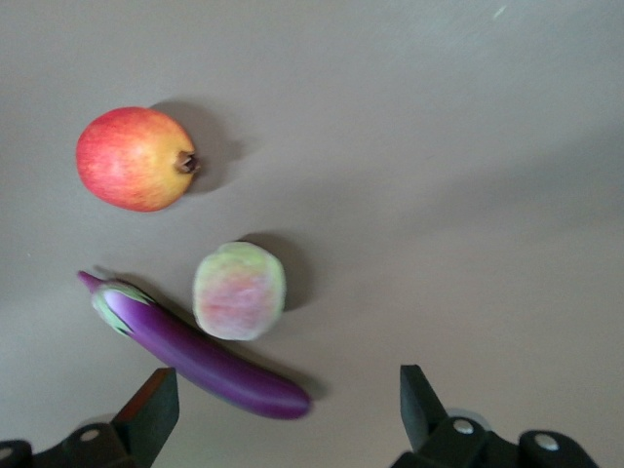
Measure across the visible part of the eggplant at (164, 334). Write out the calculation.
True span: about 22.2 cm
Edges: (88, 289), (300, 417)
Apparent span = sqrt((300 - 88)^2 + (417 - 289)^2) = 248 px
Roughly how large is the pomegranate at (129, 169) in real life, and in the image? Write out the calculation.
True span: about 7.4 cm
Edges: (108, 203), (164, 114)
Apparent span = sqrt((164 - 108)^2 + (203 - 114)^2) = 105 px
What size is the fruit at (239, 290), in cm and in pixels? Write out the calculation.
True span: about 7.6 cm
Edges: (239, 242), (239, 340)
Apparent span = 340 - 242 = 98 px
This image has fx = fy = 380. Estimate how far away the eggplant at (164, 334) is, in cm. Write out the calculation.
Depth = focal length * true span / apparent span = 380 * 22.2 / 248 = 34.0 cm
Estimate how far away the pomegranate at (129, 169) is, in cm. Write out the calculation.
Depth = focal length * true span / apparent span = 380 * 7.4 / 105 = 26.8 cm
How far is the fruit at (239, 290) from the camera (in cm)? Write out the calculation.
Depth = focal length * true span / apparent span = 380 * 7.6 / 98 = 29.5 cm
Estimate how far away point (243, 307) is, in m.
0.278
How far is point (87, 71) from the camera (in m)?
0.297
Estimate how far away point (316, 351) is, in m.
0.352
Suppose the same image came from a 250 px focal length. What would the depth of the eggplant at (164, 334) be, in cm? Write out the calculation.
Depth = focal length * true span / apparent span = 250 * 22.2 / 248 = 22.4 cm
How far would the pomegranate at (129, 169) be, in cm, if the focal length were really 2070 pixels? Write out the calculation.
Depth = focal length * true span / apparent span = 2070 * 7.4 / 105 = 145.9 cm
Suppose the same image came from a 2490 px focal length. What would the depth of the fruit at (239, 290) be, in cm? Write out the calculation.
Depth = focal length * true span / apparent span = 2490 * 7.6 / 98 = 193.1 cm
